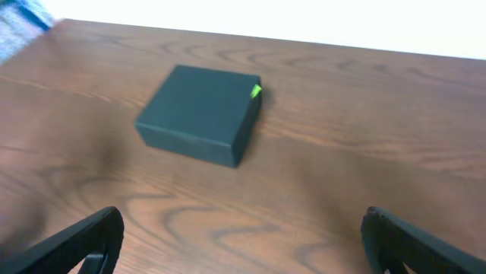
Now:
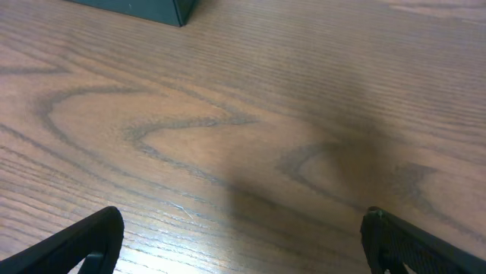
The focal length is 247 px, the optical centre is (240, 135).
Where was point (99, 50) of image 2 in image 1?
[191, 183]
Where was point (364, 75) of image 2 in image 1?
[341, 199]
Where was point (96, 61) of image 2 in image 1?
[190, 190]
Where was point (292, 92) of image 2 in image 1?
[299, 210]
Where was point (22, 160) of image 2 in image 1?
[156, 249]
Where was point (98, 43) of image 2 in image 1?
[190, 179]
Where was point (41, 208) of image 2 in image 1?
out of view
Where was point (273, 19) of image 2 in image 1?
[287, 163]
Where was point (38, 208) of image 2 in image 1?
out of view
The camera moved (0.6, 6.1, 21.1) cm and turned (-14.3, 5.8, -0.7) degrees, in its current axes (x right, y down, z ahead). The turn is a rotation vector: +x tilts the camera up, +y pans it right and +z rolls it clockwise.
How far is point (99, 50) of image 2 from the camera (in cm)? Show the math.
Same point in image 1: (191, 183)
Lens distortion: small
With the camera's turn undone = (191, 183) rotated by (14.3, -5.8, 0.7) degrees = (165, 120)
Parallax in y = 120 - 50 = 70 px
Pixels from centre = 120 - 135 = -15 px
Depth = (focal length · move down - pixels from centre · move ahead) / parallax = (247 · 6.1 - (-15) · 21.1) / 70 = (1506.7 - (-316.5)) / 70 = 1823.2 / 70 = 26.0 cm
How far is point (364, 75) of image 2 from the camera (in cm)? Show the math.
Same point in image 1: (341, 199)
Lens distortion: small
With the camera's turn undone = (341, 199) rotated by (14.3, -5.8, 0.7) degrees = (310, 136)
Parallax in y = 136 - 75 = 61 px
Pixels from centre = 136 - 135 = 1 px
Depth = (focal length · move down - pixels from centre · move ahead) / parallax = (247 · 6.1 - 1 · 21.1) / 61 = (1506.7 - 21.1) / 61 = 1485.6 / 61 = 24.4 cm
